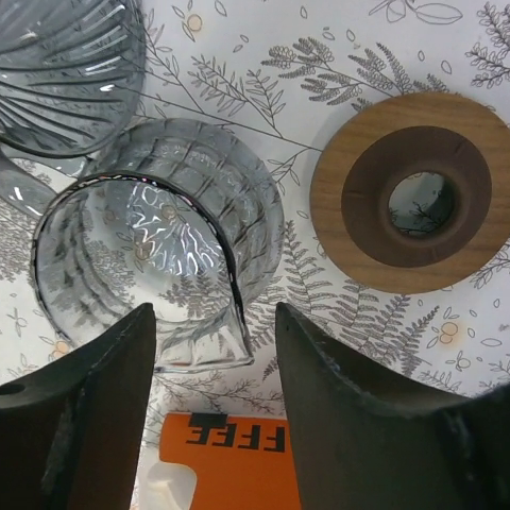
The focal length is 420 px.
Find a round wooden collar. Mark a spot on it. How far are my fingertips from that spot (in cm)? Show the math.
Where the fingertips would meet: at (212, 313), depth ≈ 14.9 cm
Round wooden collar: at (445, 135), depth ≈ 19.0 cm
Ahead = object depth − fingertip depth = 19.0 − 14.9 = 4.1 cm
Right of the fingertips ≈ 10.7 cm
Down from the fingertips ≈ -7.7 cm
Distance = √(ahead² + right² + down²) = √(4.1² + 10.7² + (-7.7)²) = 13.8 cm
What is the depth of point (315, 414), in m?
0.087
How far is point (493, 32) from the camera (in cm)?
18.8
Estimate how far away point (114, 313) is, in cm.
18.9
